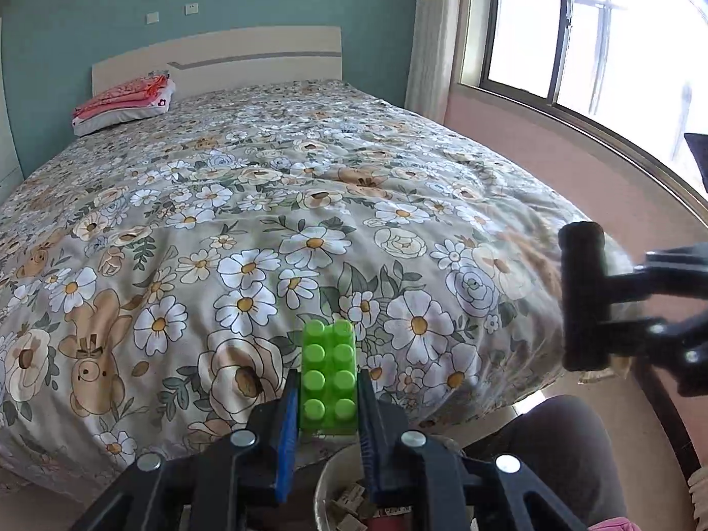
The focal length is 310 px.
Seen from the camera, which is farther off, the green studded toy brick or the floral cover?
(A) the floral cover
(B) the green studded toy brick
A
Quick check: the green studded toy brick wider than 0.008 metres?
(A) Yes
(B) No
A
